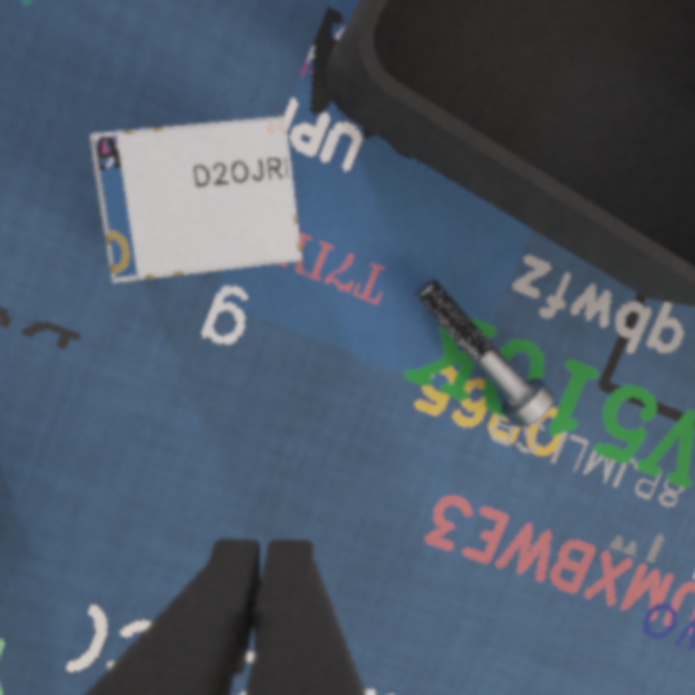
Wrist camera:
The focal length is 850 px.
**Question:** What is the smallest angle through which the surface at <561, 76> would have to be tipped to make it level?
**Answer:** about 0°

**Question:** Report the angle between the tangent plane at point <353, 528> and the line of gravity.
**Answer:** about 90°

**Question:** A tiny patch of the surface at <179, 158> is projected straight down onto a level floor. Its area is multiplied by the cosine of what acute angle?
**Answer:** about 0°

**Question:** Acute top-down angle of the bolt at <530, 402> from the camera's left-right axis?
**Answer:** about 47°

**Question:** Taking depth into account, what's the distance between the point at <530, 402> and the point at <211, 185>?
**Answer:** about 0.12 m

